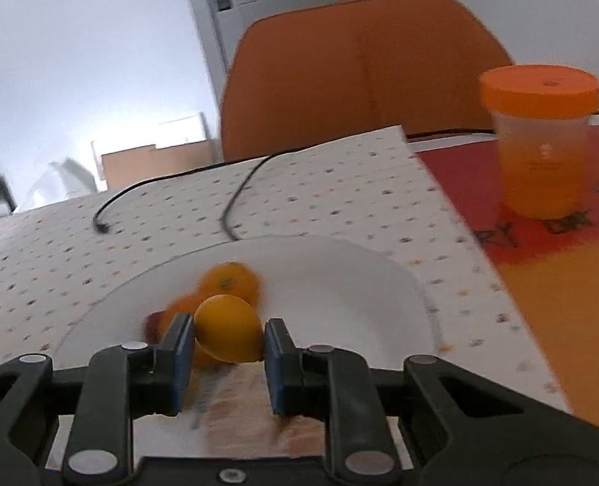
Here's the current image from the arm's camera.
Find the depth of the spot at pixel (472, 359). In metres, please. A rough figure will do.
0.24 m
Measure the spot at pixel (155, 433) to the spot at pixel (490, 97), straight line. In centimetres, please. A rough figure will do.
32 cm
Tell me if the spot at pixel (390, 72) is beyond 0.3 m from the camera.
yep
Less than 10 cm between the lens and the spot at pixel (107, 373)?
yep
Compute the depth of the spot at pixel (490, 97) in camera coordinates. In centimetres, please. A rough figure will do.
33 cm
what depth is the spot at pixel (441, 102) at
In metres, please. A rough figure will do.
0.68 m
